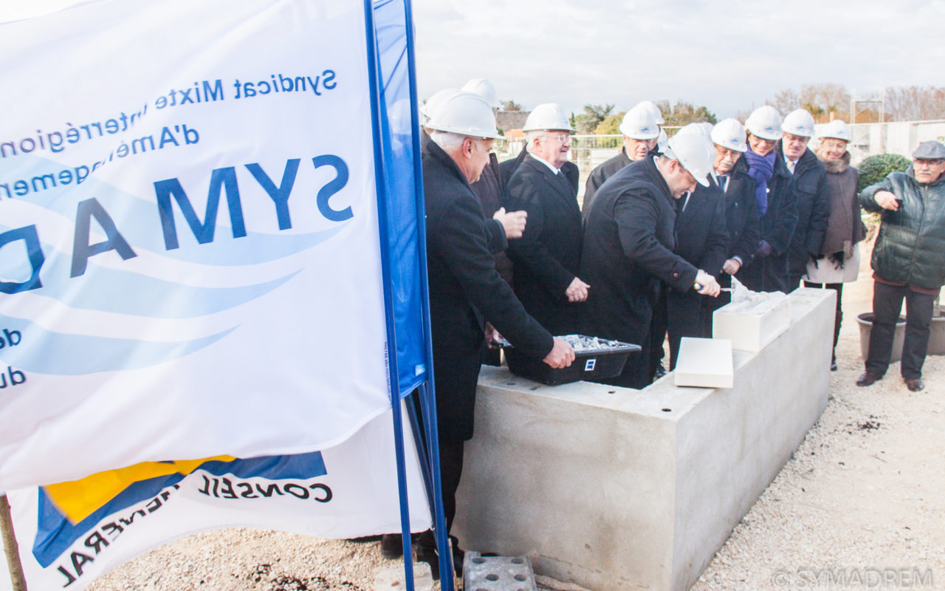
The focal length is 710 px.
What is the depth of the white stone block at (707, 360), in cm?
297.9
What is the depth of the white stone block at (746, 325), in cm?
350.2
